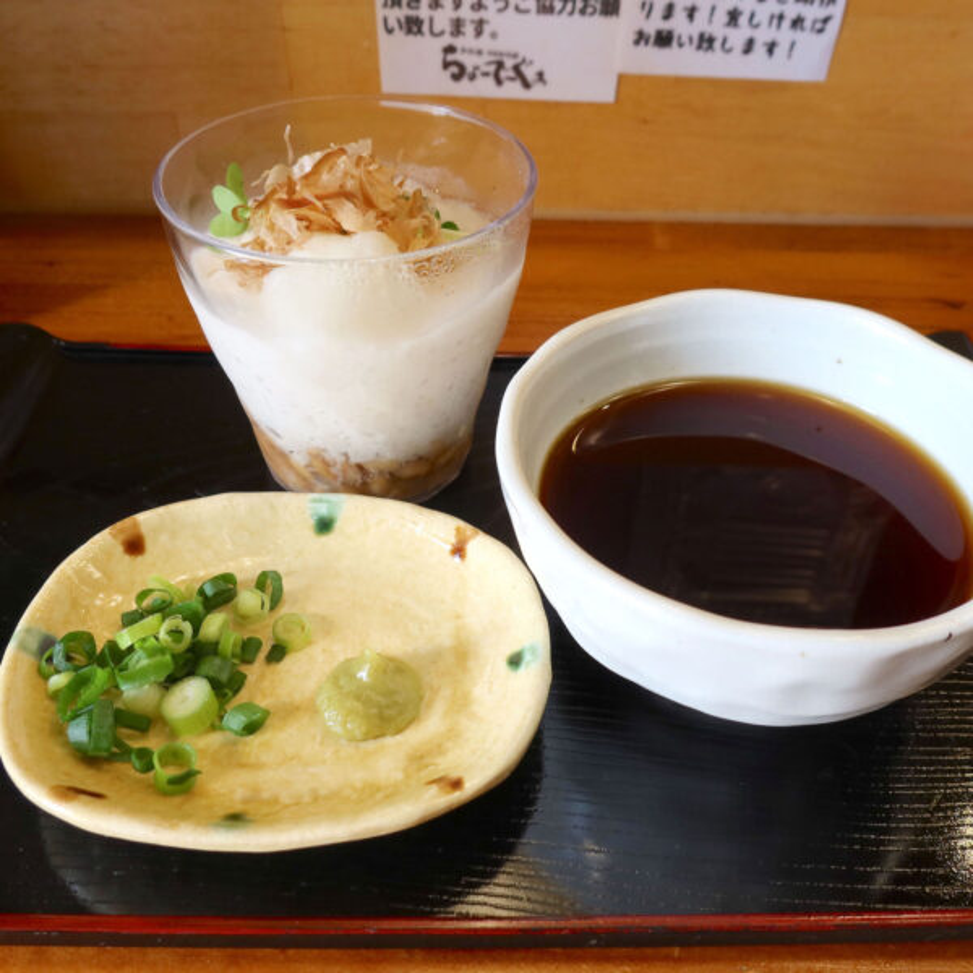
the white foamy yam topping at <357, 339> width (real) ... 2.5 inches
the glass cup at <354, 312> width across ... 3.6 inches
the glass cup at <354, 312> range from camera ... 12.1 inches
